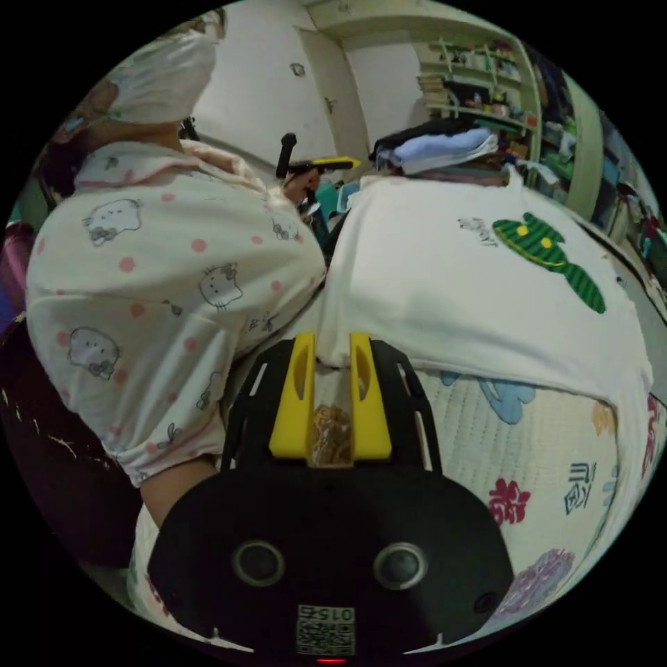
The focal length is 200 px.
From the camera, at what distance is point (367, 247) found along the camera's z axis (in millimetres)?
469

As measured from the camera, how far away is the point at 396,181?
74.0 cm
